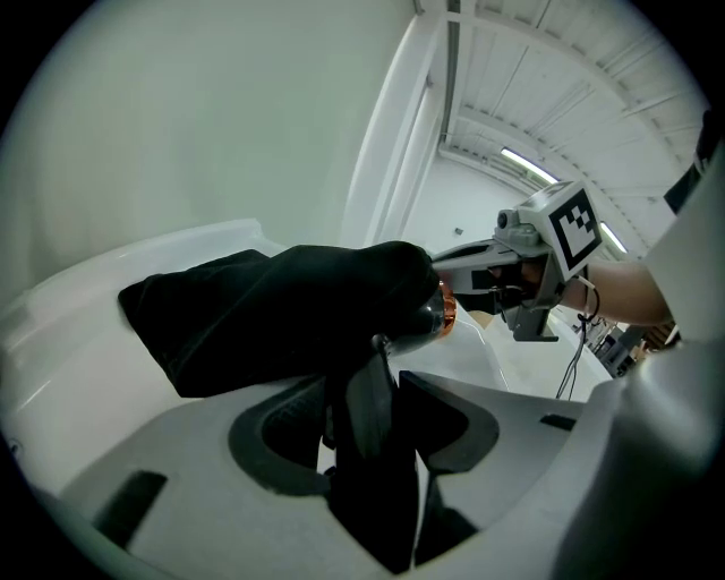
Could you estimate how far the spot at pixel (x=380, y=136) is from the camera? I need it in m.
0.80 m.

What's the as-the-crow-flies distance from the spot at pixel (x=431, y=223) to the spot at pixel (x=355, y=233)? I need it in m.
3.01 m.

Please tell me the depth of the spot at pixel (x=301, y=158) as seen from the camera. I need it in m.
0.50 m.

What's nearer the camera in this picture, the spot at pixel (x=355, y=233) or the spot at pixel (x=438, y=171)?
The spot at pixel (x=355, y=233).

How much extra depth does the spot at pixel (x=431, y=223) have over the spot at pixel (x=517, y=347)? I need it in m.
1.64 m.

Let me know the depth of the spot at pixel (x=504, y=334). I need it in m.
2.01 m.

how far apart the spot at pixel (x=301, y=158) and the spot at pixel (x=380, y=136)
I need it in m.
0.61 m.

